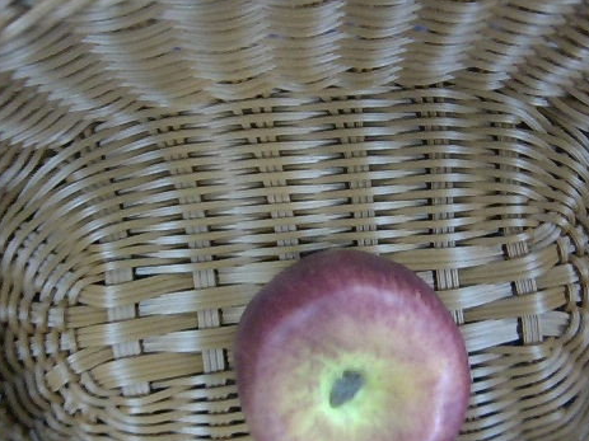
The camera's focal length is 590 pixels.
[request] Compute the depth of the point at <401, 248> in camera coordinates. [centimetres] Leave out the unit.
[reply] 23.6
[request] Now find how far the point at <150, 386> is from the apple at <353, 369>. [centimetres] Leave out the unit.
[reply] 10.4
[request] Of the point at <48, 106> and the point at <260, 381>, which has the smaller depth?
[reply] point at <260, 381>
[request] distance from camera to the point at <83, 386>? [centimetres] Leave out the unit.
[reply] 23.3
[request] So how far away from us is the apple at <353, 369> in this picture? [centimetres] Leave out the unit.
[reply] 16.9
